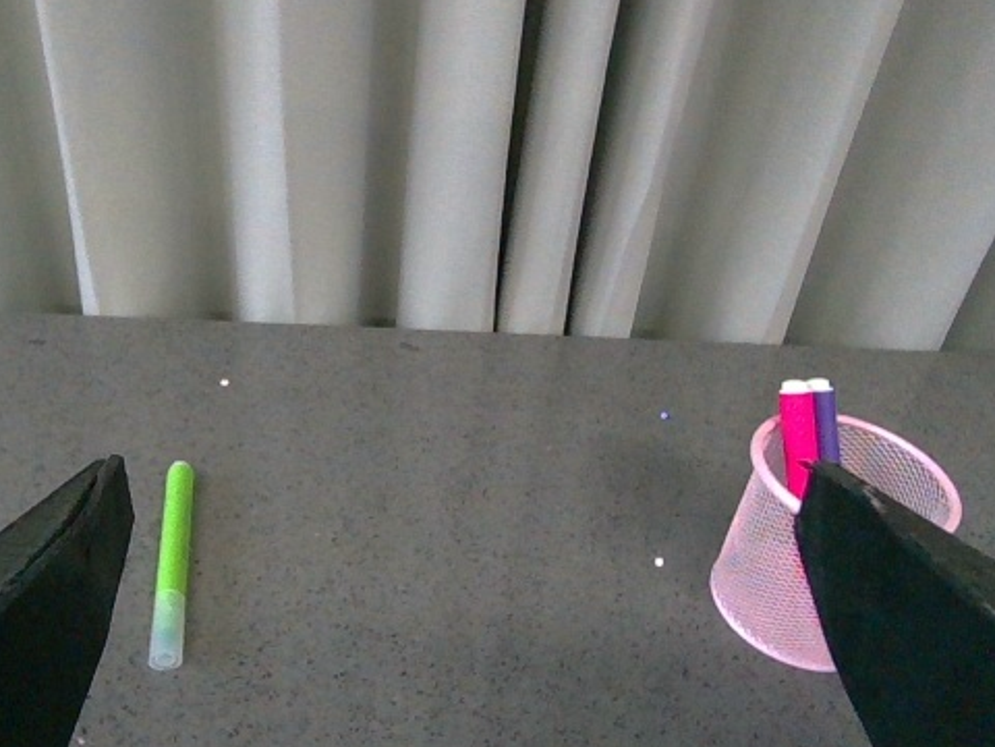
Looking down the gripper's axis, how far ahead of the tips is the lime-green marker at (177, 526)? 25.9 centimeters
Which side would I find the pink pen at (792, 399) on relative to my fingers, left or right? right
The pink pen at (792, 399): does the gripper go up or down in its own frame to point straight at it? down
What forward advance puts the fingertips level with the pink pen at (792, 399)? 24.7 centimeters
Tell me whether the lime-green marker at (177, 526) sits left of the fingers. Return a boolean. true
